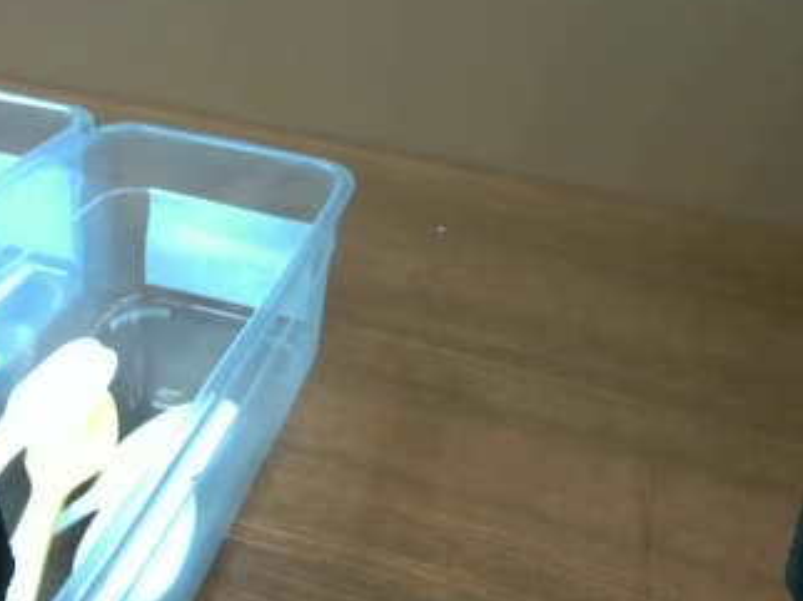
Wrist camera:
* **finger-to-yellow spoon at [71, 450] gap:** 267 millimeters.
